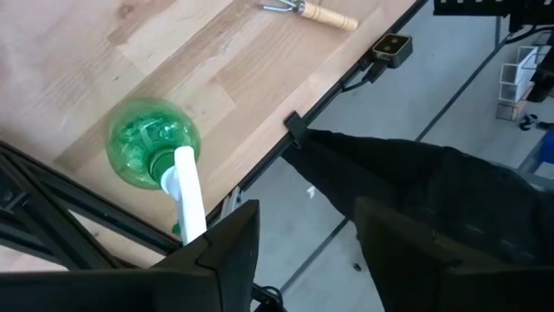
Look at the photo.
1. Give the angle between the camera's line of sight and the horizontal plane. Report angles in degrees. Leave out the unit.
48
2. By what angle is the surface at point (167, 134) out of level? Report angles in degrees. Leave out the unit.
44
